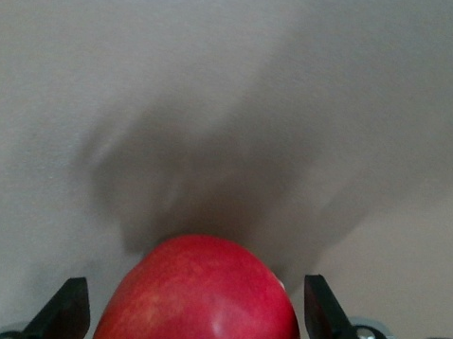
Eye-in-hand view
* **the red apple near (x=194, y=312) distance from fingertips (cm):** 5.3
